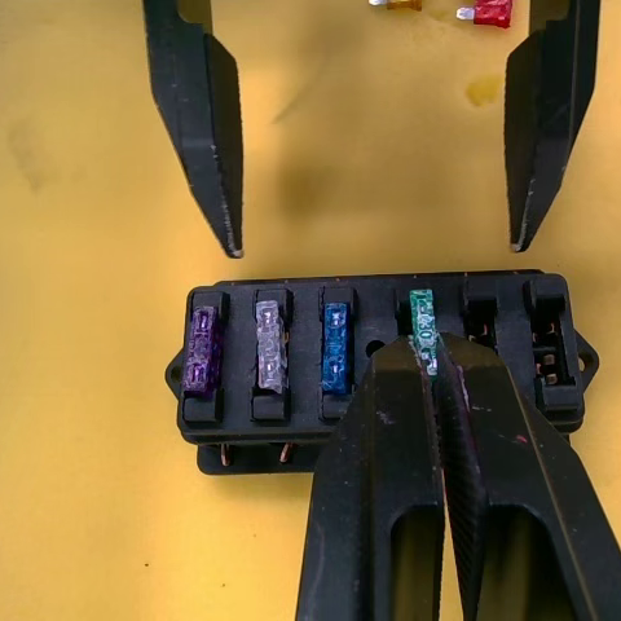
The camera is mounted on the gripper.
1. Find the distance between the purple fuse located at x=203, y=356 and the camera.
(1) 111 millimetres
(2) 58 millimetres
(1) 111 millimetres
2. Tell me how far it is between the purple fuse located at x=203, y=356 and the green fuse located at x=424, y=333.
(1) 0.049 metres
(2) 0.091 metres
(1) 0.049 metres
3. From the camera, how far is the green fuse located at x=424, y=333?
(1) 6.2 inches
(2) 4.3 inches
(2) 4.3 inches
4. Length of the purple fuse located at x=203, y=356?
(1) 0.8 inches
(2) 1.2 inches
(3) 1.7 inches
(1) 0.8 inches
